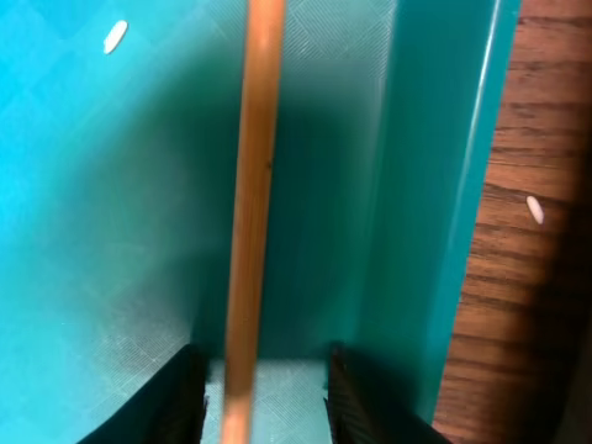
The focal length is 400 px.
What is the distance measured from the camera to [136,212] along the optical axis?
0.284 ft

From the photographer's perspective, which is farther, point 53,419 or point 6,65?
point 53,419

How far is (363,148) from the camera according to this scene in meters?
0.085

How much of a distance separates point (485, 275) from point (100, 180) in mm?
88

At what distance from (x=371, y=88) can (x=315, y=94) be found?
1.1 cm

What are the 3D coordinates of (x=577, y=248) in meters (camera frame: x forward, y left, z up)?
(0.092, -0.061, -0.006)

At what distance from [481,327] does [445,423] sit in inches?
1.08

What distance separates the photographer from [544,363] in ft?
0.323

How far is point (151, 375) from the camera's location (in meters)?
0.097

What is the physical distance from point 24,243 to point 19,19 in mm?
48

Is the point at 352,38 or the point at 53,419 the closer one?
the point at 352,38

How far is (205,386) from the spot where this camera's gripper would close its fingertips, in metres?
0.015

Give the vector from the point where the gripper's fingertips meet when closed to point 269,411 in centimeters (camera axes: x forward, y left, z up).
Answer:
(0.1, -0.1, -1.1)

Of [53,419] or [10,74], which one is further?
[53,419]

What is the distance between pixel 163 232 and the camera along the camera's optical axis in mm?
88

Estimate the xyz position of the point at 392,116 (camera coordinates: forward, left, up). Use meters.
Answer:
(0.081, -0.019, 0.021)

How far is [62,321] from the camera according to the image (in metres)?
0.093

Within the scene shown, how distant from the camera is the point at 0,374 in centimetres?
9.6

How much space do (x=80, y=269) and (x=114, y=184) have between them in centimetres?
2.2

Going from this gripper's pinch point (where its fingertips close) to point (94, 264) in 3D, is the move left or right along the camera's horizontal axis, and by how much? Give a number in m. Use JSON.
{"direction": "left", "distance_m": 0.039}

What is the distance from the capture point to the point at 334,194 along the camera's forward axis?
0.284 feet

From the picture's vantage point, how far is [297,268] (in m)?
0.089

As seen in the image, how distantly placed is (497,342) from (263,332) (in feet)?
0.181

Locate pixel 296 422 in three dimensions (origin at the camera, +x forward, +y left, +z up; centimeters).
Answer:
(9.8, 0.0, -4.9)
